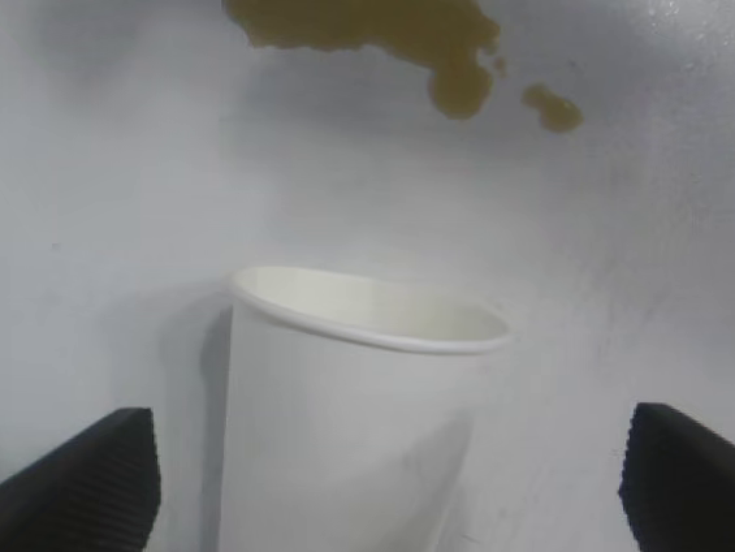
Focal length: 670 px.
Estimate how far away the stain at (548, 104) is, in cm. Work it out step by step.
True size ≈ 1.8 cm
Opposite edges: (531, 87), (573, 129)
Apparent size = sqrt((573 - 531)^2 + (129 - 87)^2) = 59 px
Depth = focal length * true size / apparent size = 670 * 1.8 / 59 = 20.4 cm
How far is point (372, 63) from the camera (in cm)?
20.3
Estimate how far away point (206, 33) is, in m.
0.202
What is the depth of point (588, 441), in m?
0.209
